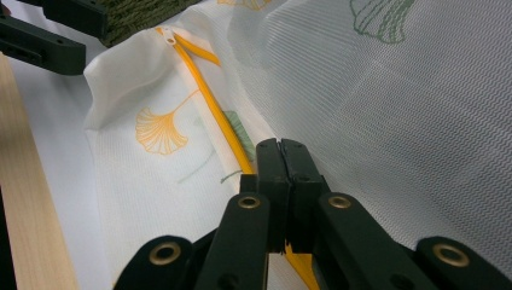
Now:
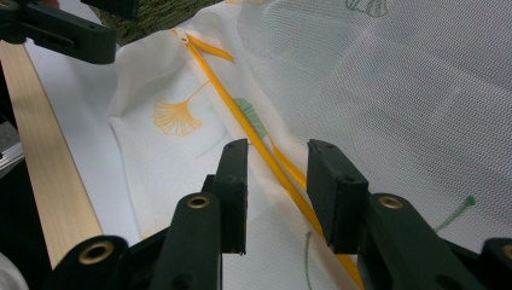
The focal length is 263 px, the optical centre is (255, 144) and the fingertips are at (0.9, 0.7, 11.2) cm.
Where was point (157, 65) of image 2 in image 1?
[141, 70]
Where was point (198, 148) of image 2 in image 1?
[182, 170]
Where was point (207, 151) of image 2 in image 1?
[191, 175]
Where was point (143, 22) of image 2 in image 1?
[126, 18]
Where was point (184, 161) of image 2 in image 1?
[166, 185]
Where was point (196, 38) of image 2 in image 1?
[184, 38]
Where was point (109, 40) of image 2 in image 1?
[78, 54]
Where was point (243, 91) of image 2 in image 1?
[233, 103]
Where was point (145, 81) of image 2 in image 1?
[126, 89]
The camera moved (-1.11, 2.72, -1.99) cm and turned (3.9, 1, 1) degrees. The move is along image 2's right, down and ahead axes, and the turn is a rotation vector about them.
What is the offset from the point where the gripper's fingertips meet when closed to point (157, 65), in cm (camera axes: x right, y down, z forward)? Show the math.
Match in image 1: (141, 70)
Lens distortion: small
With the camera's turn undone = (141, 70) rotated by (-3.9, -1, -1) degrees = (136, 91)
Shift in y = 91 − 65 = 26 px
Pixels from centre = 91 − 144 = -53 px
Depth = (focal length × move down − pixels from centre × move ahead) ÷ shift = (263 × 2.72 − (-53) × (-1.99)) ÷ 26 = (715.36 − 105.47) ÷ 26 = 609.89 ÷ 26 = 23.5 cm
Right of the camera = (x − centre x) × depth ÷ focal length = (157 − 255) × 23.5 ÷ 263 = -8.8 cm
Down from the camera = (y − centre y) × depth ÷ focal length = (65 − 144) × 23.5 ÷ 263 = -7.1 cm
From the fingertips = (right, down, depth) − fingertips = (-8.8, -7.1, 23.5) − (0.9, 0.7, 11.2) = (-9.7, -7.8, 12.3) cm
Between the fingers? no
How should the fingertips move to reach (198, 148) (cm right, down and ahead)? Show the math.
Match in image 1: (182, 170)
Lens distortion: small
With the camera's turn undone = (182, 170) rotated by (-3.9, -1, -1) degrees = (177, 190)
Shift in y = 190 − 148 = 42 px
Pixels from centre = 190 − 144 = 46 px
Depth = (focal length × move down − pixels from centre × move ahead) ÷ shift = (263 × 2.72 − 46 × (-1.99)) ÷ 42 = (715.36 − (-91.54)) ÷ 42 = 806.9 ÷ 42 = 19.2 cm
Right of the camera = (x − centre x) × depth ÷ focal length = (198 − 255) × 19.2 ÷ 263 = -4.2 cm
Down from the camera = (y − centre y) × depth ÷ focal length = (148 − 144) × 19.2 ÷ 263 = 0.3 cm
From the fingertips = (right, down, depth) − fingertips = (-4.2, 0.3, 19.2) − (0.9, 0.7, 11.2) = (-5.1, -0.4, 8.0) cm
Between the fingers? no
